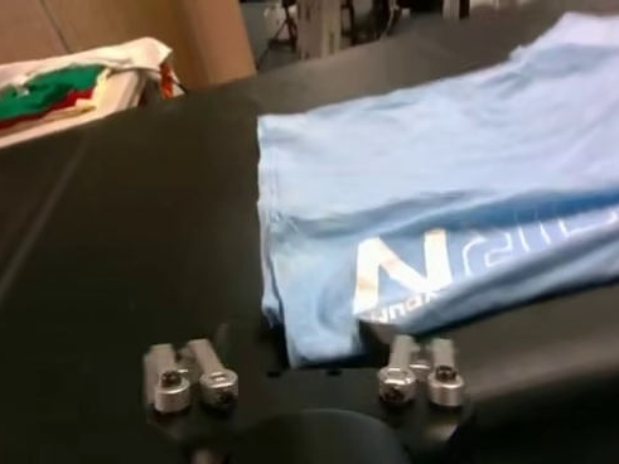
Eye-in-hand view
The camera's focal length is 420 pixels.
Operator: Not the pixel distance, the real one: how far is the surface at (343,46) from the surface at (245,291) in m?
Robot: 2.559 m
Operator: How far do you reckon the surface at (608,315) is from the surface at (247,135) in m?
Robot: 0.384 m
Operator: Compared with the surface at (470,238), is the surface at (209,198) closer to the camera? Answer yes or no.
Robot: No
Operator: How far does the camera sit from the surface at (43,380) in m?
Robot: 0.266 m
